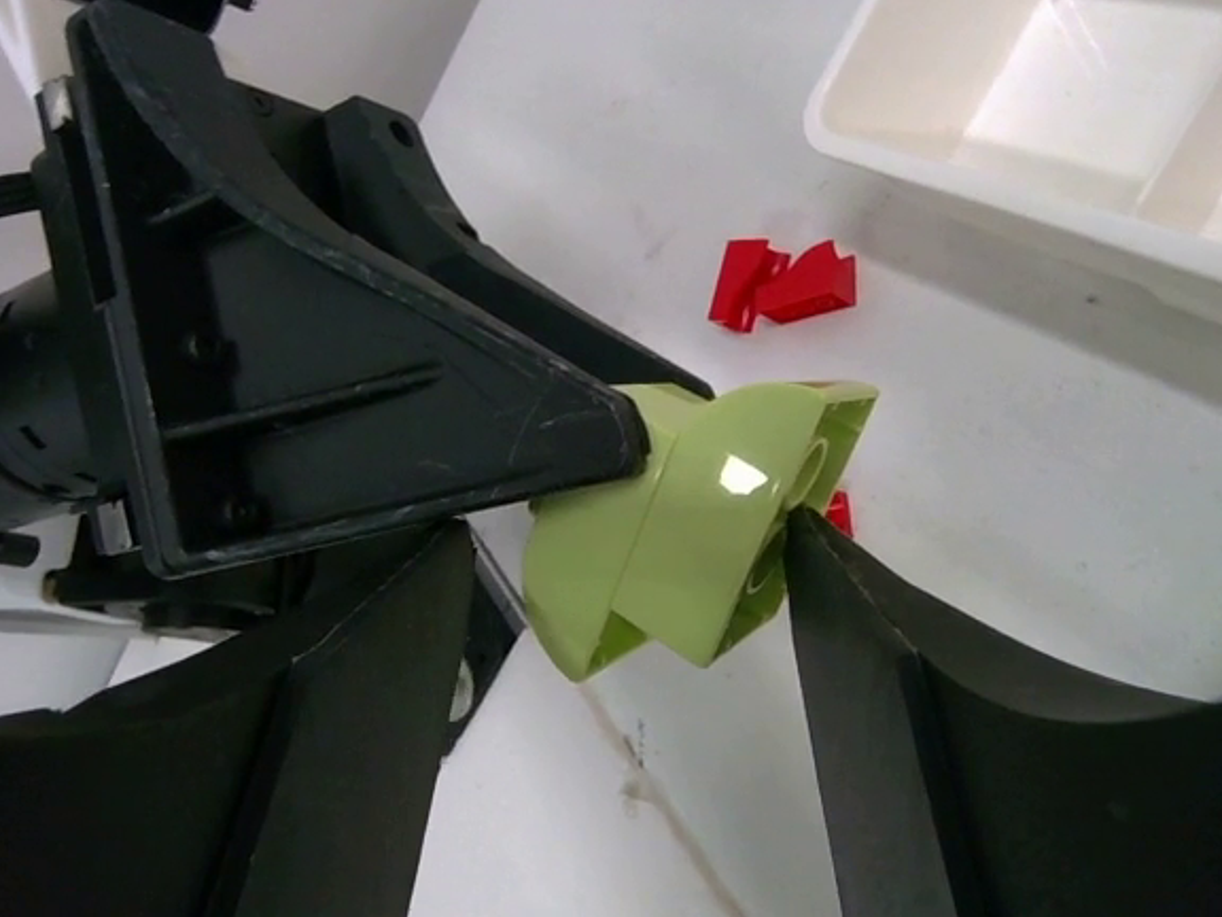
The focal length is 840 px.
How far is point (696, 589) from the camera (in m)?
0.14
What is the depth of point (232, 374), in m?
0.15
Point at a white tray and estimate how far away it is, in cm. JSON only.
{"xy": [1100, 81], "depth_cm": 24.0}
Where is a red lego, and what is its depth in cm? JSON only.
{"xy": [815, 287], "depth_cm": 28.1}
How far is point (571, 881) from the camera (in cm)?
31.4
